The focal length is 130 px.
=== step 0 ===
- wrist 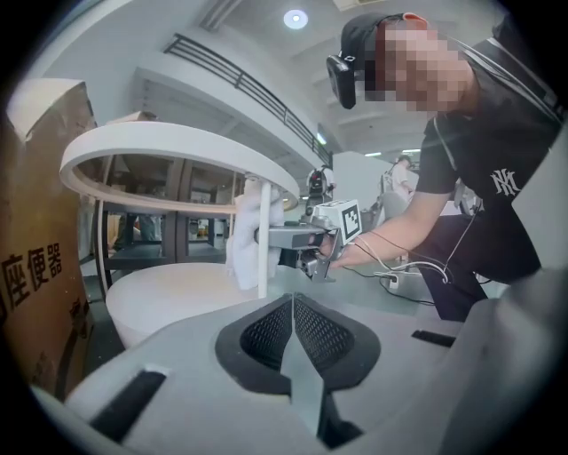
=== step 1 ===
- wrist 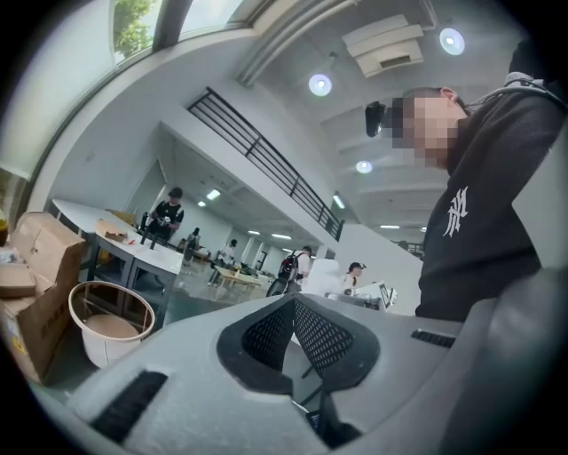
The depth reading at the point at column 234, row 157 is 2.449 m.
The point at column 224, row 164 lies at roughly 2.334 m from the camera.
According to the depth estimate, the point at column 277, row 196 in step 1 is 3.210 m from the camera.
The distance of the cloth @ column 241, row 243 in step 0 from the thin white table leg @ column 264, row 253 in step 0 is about 0.036 m.
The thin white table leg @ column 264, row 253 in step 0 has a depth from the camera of 0.185 m.
